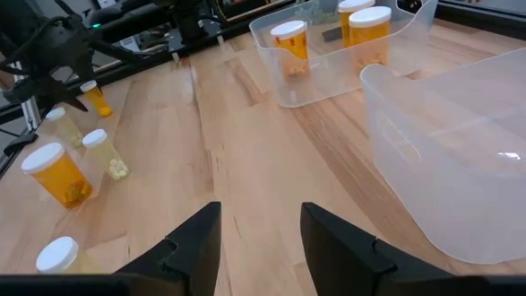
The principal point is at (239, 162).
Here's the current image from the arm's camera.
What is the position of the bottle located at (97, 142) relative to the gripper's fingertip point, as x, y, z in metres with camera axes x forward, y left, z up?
(0.211, 0.165, 0.042)
